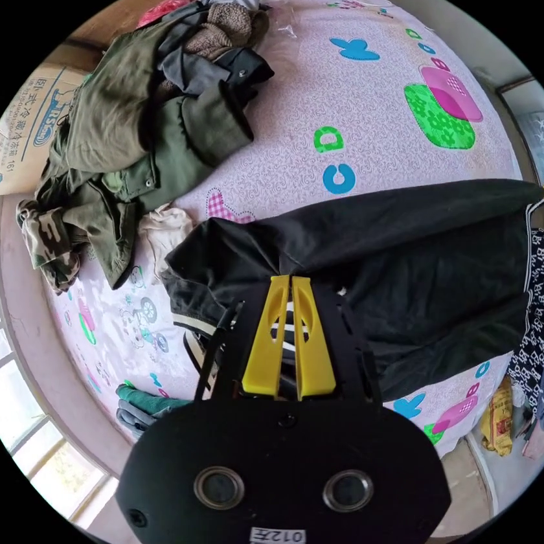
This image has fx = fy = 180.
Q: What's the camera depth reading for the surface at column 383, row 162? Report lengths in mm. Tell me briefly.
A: Approximately 196 millimetres.
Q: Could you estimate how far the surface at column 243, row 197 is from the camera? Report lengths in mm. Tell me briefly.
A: Around 253 millimetres.
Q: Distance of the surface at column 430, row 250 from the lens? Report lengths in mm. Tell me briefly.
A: About 192 millimetres from the camera.
